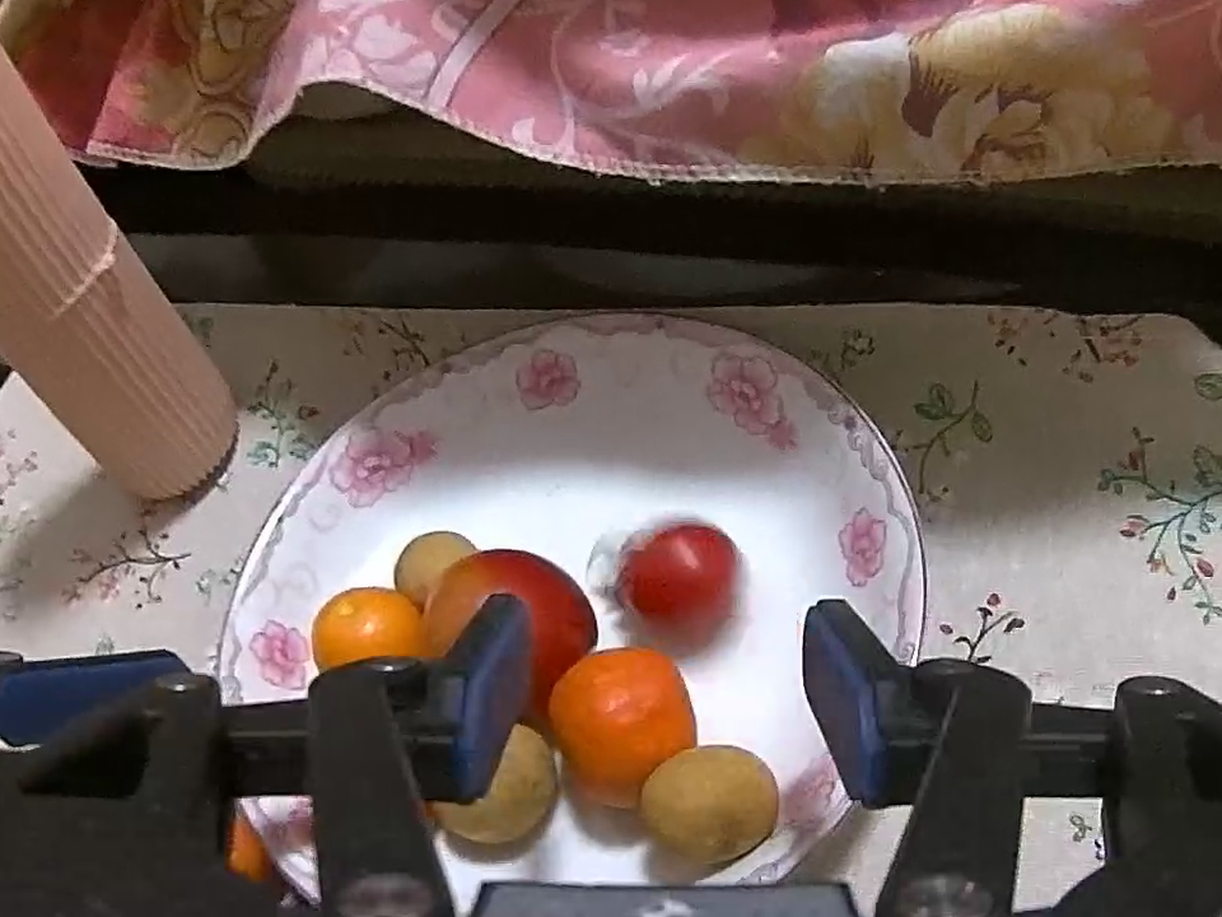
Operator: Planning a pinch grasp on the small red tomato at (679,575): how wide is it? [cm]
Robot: I'd put it at 2.8 centimetres.
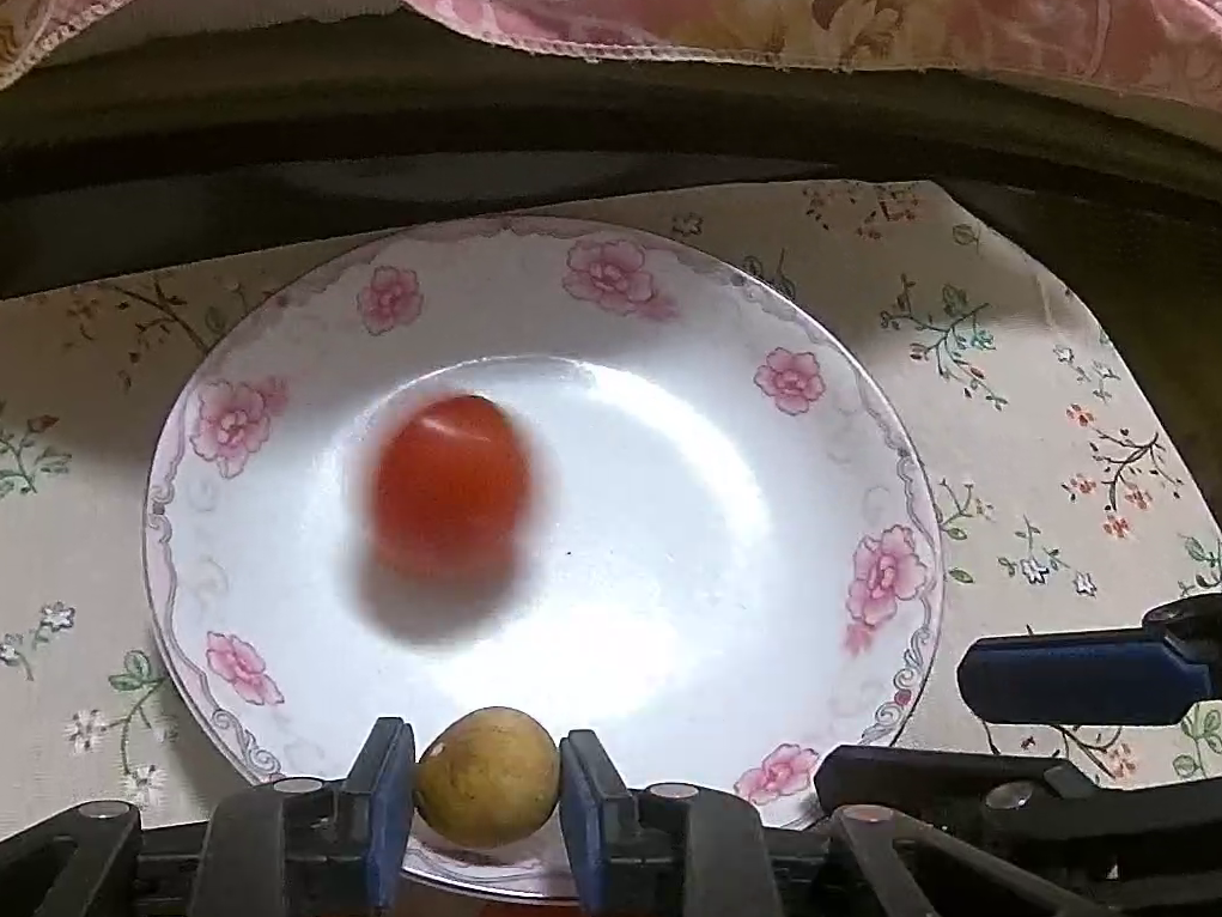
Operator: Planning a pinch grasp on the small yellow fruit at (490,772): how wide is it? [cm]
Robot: I'd put it at 2.4 centimetres.
